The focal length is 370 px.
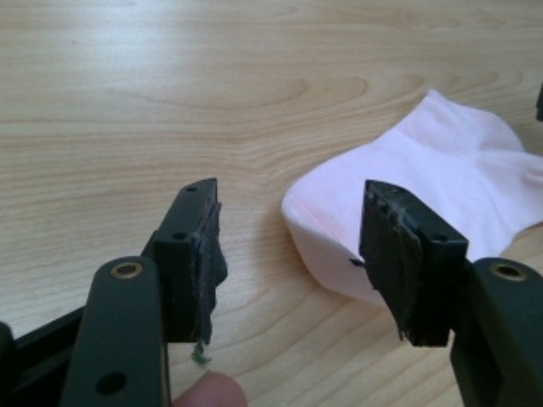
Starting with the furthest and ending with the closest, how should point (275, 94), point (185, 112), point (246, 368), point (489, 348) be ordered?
point (275, 94)
point (185, 112)
point (246, 368)
point (489, 348)

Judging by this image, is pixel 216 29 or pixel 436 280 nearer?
pixel 436 280

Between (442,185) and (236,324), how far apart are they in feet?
0.42

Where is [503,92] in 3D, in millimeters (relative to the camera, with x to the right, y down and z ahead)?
(167, -80, 272)

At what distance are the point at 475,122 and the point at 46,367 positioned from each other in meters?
0.24

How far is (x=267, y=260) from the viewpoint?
13.5 centimetres

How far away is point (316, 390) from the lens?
118 mm

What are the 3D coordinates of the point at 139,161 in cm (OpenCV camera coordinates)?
(-4.9, -1.6, 13.6)

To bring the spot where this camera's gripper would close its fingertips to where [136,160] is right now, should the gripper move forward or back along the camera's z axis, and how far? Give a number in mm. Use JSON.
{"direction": "forward", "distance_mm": 22}

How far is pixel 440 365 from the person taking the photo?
139mm

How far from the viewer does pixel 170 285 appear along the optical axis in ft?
0.25

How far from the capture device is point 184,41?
17.8 centimetres

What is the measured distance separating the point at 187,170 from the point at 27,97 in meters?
0.07

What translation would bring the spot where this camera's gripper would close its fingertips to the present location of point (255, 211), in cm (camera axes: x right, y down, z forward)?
(-1.1, -0.5, 3.0)

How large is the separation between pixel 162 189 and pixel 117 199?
0.052 ft

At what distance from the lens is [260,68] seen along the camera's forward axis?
0.615ft

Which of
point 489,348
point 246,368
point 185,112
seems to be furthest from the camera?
point 185,112

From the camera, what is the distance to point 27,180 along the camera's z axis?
0.12 metres

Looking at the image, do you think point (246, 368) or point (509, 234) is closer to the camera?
point (246, 368)

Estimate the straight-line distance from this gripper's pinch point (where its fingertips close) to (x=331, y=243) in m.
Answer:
0.02

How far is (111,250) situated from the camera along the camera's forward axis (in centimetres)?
11.6

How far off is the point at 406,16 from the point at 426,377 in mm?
253

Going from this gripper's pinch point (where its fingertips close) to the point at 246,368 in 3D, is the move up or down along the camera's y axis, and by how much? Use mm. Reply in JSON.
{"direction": "down", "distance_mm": 44}

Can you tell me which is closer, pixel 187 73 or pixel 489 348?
pixel 489 348

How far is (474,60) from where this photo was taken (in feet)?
0.92

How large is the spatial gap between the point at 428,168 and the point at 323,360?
0.12 meters

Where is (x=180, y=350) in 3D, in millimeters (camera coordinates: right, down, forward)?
(-27, 44, 109)
